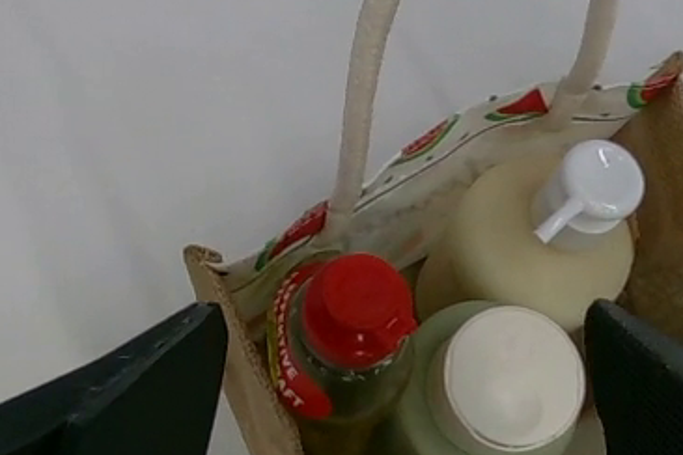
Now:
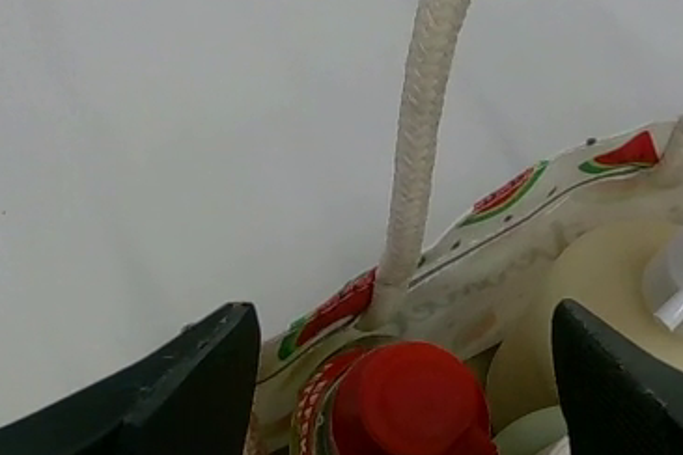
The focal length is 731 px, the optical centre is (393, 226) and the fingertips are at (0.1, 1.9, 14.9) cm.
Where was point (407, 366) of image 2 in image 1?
[355, 273]
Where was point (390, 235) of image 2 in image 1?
[339, 177]
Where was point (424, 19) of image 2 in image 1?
[363, 25]
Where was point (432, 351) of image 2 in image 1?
[373, 261]
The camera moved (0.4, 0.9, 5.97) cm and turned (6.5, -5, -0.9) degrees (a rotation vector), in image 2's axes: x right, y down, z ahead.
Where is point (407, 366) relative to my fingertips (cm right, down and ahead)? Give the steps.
In image 1: (355, 273)
Lens distortion: small, but there's too little parallax to triangulate reliably
Depth by eye: about 12.7 cm
Right of the camera = (x - centre x) * depth / focal length = (407 - 393) * 12.7 / 731 = 0.2 cm
Down from the camera = (y - centre y) * depth / focal length = (366 - 226) * 12.7 / 731 = 2.4 cm
From the fingertips = (right, down, depth) - fingertips = (0.2, 2.4, 12.7) - (0.1, 1.9, 14.9) = (0.1, 0.5, -2.2) cm
Between the fingers? maybe
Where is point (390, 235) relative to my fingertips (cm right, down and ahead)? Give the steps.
In image 1: (339, 177)
Lens distortion: small
Corrected for the turn = (339, 177) rotated by (-6.5, 5, 0.9) degrees = (403, 260)
Disparity in y = 260 - 235 = 25 px
Pixels from centre = 260 - 226 = 34 px
Depth = (focal length * move down - pixels from centre * move ahead) / disparity = (731 * 0.9 - 34 * 5.97) / 25 = (657.9 - 202.98) / 25 = 454.92 / 25 = 18.2 cm
Right of the camera = (x - centre x) * depth / focal length = (390 - 393) * 18.2 / 731 = -0.1 cm
Down from the camera = (y - centre y) * depth / focal length = (235 - 226) * 18.2 / 731 = 0.2 cm
From the fingertips = (right, down, depth) - fingertips = (-0.1, 0.2, 18.2) - (0.1, 1.9, 14.9) = (-0.2, -1.7, 3.3) cm
Between the fingers? no
